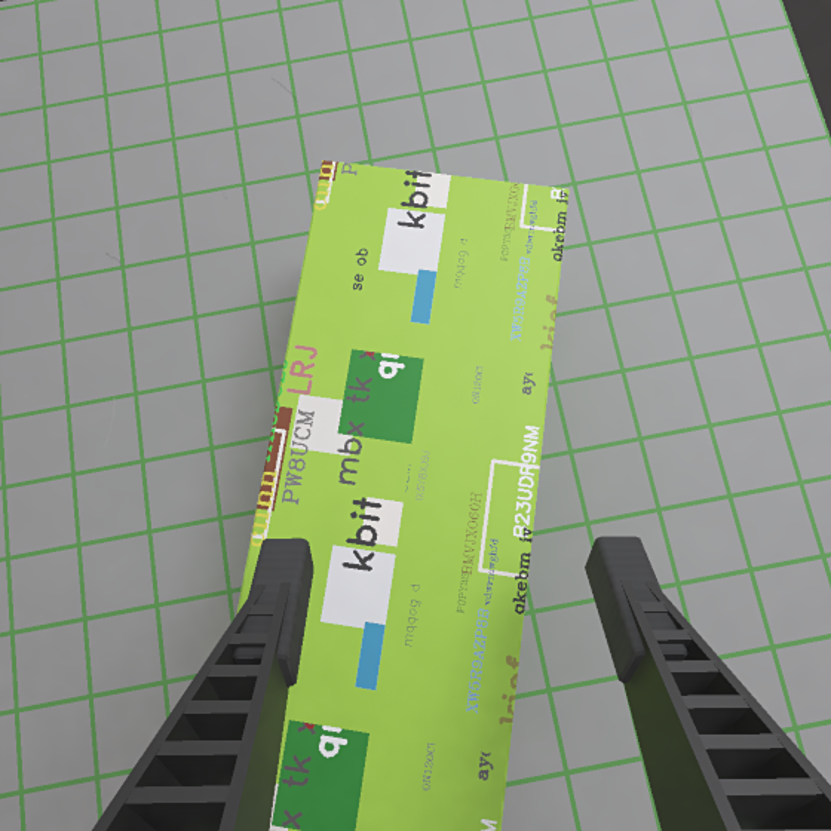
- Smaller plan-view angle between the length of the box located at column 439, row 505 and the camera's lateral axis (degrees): 82
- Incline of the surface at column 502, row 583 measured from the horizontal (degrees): 0
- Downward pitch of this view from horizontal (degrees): 81
